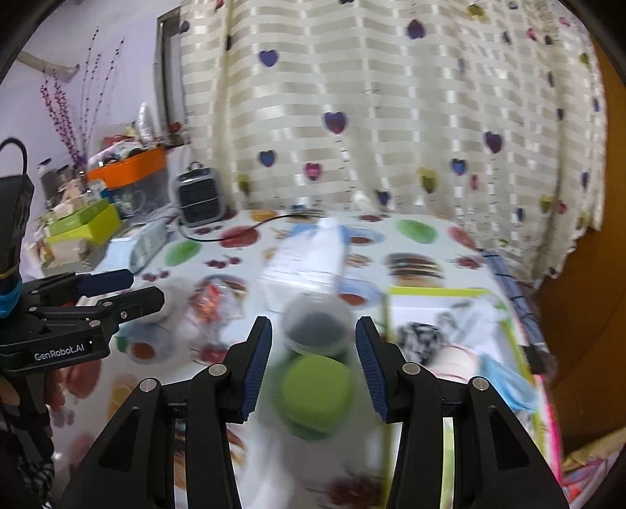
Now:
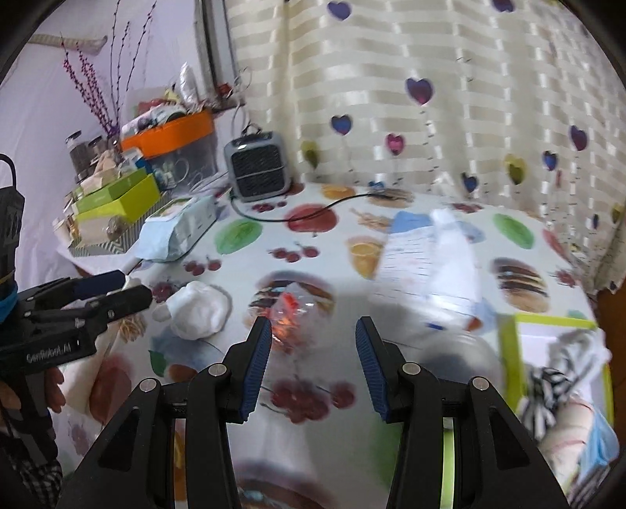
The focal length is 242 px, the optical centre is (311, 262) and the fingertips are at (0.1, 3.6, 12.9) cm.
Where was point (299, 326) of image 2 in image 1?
[219, 306]
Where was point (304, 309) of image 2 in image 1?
[223, 294]
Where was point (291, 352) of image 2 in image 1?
[212, 324]
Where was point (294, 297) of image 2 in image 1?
[216, 287]
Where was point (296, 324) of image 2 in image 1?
[217, 305]
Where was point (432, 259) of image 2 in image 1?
[304, 249]
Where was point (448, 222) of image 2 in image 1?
[330, 226]
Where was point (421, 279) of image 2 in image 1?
[294, 263]
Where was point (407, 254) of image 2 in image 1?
[289, 249]
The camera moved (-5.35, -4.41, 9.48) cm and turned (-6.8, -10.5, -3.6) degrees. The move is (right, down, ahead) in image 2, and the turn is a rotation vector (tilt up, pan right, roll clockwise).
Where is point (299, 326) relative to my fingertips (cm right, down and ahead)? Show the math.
Same point in image 1: (219, 306)
Lens distortion: small
With the camera's turn undone = (219, 306) rotated by (6.8, 10.5, 3.6) degrees = (266, 271)
Parallax in y = 271 − 326 = -55 px
Pixels from centre = 271 − 262 = 9 px
Depth = (focal length × move down − pixels from centre × move ahead) / parallax = (242 × (-4.41) − 9 × 9.48) / (-55) = (-1067.22 − 85.32) / (-55) = -1152.54 / (-55) = 21.0 cm
Right of the camera = (x − centre x) × depth / focal length = (299 − 311) × 21.0 / 242 = -1.0 cm
Down from the camera = (y − centre y) × depth / focal length = (326 − 262) × 21.0 / 242 = 5.6 cm
Offset = (right, down, depth) − fingertips = (-1.0, 5.6, 21.0) − (0.1, 3.6, 12.9) = (-1.1, 2.0, 8.1) cm
Would closing now pinch that exact spot? no
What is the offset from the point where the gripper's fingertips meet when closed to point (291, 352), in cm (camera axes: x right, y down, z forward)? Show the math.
Same point in image 1: (212, 324)
Lens distortion: small
With the camera's turn undone = (212, 324) rotated by (6.8, 10.5, 3.6) degrees = (260, 287)
Parallax in y = 287 − 352 = -65 px
Pixels from centre = 287 − 262 = 25 px
Depth = (focal length × move down − pixels from centre × move ahead) / parallax = (242 × (-4.41) − 25 × 9.48) / (-65) = (-1067.22 − 237) / (-65) = -1304.22 / (-65) = 20.1 cm
Right of the camera ≈ -1.8 cm
Down from the camera ≈ 7.9 cm
Offset = (right, down, depth) − fingertips = (-1.8, 7.9, 20.1) − (0.1, 3.6, 12.9) = (-1.9, 4.3, 7.2) cm
Would closing now pinch that exact spot? no
